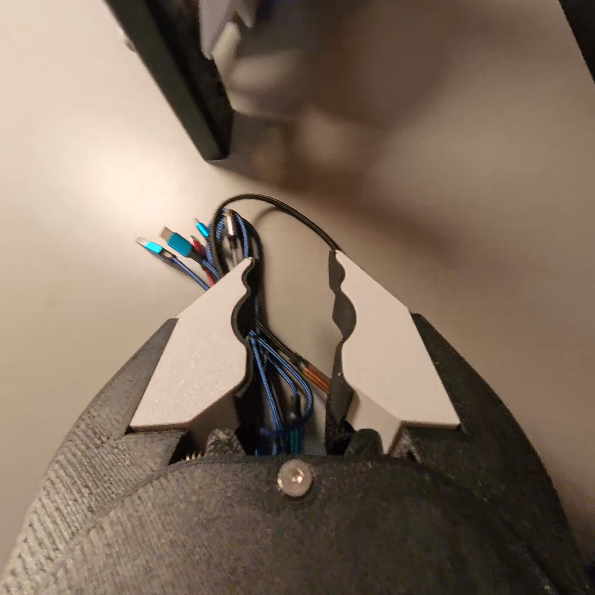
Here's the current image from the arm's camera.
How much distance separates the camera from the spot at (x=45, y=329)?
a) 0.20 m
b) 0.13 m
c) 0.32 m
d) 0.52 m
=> a) 0.20 m
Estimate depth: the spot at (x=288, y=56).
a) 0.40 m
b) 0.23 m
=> b) 0.23 m
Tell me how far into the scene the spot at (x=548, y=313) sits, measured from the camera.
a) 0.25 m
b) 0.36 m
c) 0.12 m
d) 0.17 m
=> d) 0.17 m
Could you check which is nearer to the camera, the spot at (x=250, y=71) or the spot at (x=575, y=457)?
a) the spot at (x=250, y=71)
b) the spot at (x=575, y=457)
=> b) the spot at (x=575, y=457)
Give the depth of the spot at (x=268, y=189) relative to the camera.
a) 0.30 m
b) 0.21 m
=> b) 0.21 m
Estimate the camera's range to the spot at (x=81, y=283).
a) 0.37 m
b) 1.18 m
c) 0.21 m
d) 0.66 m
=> c) 0.21 m
